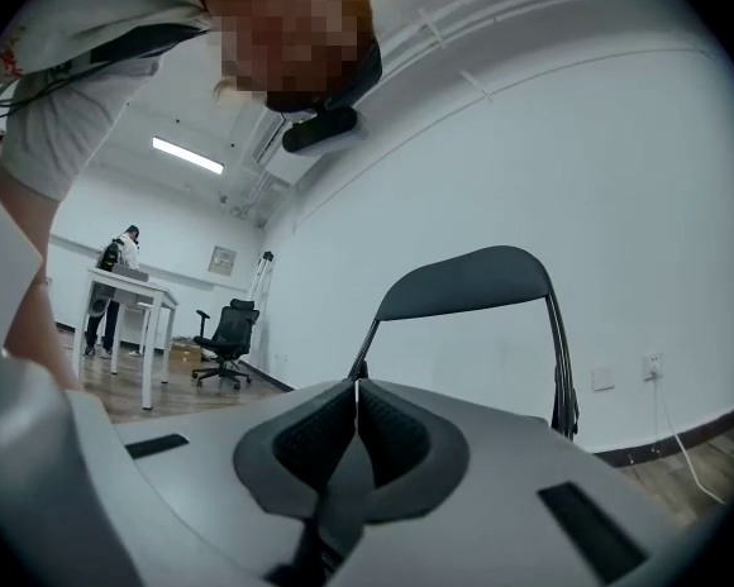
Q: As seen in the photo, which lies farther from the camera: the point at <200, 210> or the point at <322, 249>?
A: point at <200, 210>
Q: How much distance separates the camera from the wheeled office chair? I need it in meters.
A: 1.94
